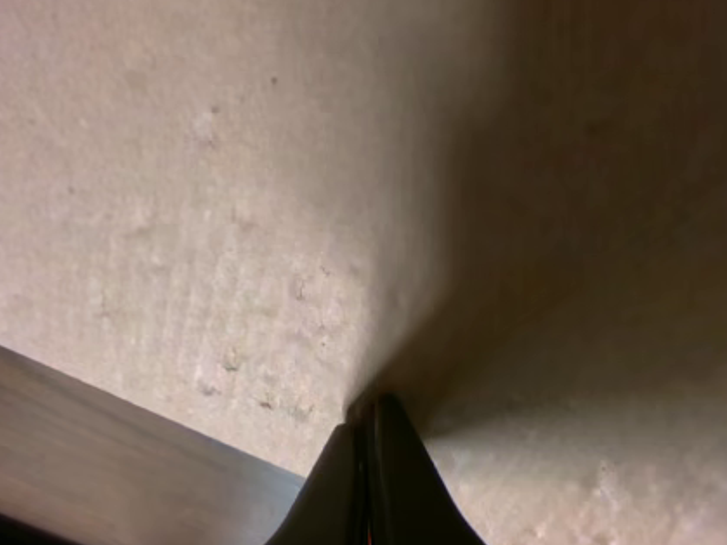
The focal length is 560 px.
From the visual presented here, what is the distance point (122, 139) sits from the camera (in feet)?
0.275

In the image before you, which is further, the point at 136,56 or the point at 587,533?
the point at 587,533

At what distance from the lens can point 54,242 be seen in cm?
9.2

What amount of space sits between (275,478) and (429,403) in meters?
0.196

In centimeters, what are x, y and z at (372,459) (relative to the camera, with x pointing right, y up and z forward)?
(0.1, -2.6, 7.9)

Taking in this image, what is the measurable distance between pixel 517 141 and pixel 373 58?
0.075 ft

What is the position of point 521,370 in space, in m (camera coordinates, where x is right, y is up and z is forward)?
(0.026, -0.016, 0.091)

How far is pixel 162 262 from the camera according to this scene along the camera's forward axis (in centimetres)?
9.1

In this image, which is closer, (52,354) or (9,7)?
(9,7)

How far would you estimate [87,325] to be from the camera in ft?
0.319

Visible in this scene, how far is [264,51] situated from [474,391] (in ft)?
0.204

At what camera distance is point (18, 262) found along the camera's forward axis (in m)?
0.095

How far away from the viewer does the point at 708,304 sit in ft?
0.270

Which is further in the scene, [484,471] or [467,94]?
[484,471]

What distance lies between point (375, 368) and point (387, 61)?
49 mm

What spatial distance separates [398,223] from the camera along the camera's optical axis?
0.283ft

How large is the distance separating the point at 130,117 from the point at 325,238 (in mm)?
34

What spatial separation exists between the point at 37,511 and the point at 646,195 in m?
0.386

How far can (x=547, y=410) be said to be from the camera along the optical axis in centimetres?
9.2

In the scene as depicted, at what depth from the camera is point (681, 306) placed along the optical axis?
0.273 ft

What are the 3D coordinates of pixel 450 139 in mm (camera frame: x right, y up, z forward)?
(12, 19, 79)
